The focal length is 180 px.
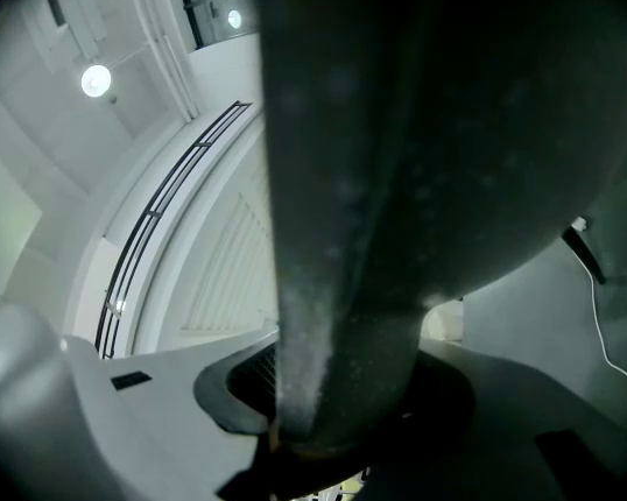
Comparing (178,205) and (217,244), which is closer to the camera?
(178,205)

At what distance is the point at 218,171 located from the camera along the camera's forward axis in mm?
1678

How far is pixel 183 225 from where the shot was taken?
4.873ft

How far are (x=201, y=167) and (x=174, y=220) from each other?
64.5 cm

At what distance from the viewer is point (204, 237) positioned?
1.620 metres

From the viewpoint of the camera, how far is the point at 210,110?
2850 mm

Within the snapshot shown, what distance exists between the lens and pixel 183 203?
1.467 m

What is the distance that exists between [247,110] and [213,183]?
1.292 m

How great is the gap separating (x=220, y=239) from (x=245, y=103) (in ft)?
8.658

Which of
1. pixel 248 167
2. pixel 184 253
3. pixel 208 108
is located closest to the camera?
pixel 184 253

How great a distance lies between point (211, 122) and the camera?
2.588 metres

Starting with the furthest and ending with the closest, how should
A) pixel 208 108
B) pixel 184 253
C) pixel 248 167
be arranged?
pixel 208 108 > pixel 248 167 > pixel 184 253

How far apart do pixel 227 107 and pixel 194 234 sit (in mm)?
2821

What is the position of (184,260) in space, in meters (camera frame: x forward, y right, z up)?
(1.399, -1.138, -0.094)

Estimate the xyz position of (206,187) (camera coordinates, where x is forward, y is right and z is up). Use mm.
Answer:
(1619, -1097, 633)

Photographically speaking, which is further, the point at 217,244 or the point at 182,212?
the point at 217,244

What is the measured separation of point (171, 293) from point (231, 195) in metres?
1.139

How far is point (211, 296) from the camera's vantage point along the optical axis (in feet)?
6.935

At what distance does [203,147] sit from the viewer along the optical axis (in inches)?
84.44

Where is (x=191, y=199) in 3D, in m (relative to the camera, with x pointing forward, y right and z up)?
(1.559, -1.220, 0.490)

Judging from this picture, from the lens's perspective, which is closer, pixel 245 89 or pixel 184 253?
pixel 184 253

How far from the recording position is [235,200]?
222.0 cm

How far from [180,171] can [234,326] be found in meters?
2.432
